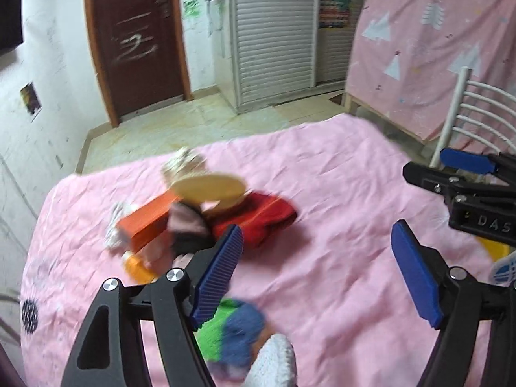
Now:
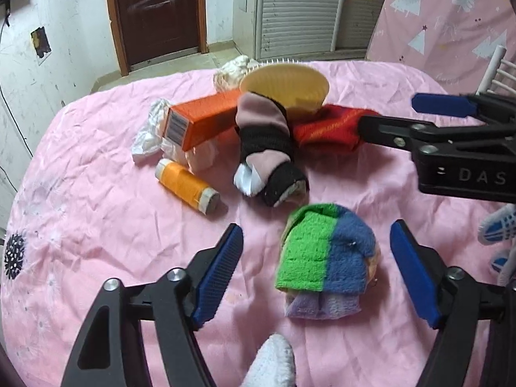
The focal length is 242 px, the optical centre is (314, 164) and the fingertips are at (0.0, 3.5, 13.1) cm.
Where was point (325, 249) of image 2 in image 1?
[219, 334]
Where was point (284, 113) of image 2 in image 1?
[203, 217]
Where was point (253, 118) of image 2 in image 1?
[178, 225]
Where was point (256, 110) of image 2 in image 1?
[180, 218]
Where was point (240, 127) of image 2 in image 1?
[170, 232]
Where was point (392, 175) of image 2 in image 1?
[304, 261]
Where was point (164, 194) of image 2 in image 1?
[129, 280]
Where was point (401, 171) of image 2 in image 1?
[313, 256]
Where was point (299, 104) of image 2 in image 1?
[221, 201]
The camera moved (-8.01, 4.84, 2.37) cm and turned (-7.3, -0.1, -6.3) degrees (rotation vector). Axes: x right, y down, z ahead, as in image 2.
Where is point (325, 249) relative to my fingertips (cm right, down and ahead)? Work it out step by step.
Same point in image 1: (219, 334)
Lens distortion: too large to triangulate
Depth by eye ≈ 11.2 cm
Right of the camera ≈ 0.5 cm
Down from the camera ≈ 4.1 cm
Offset = (right, down, depth) − fingertips = (0.5, 4.1, 11.2) − (0.0, 3.5, 13.1) = (0.5, 0.6, -1.9) cm
Between the fingers? yes
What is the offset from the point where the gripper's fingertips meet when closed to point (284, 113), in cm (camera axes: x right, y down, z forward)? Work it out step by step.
Same point in image 1: (203, 217)
Lens distortion: too large to triangulate
Depth by eye ≈ 17.6 cm
Right of the camera = (x − centre x) × depth / focal length = (284 − 314) × 17.6 / 242 = -2.2 cm
Down from the camera = (y − centre y) × depth / focal length = (113 − 164) × 17.6 / 242 = -3.7 cm
Offset = (right, down, depth) − fingertips = (-2.2, -3.7, 17.6) − (0.0, 3.5, 13.1) = (-2.2, -7.2, 4.5) cm
Between the fingers? no
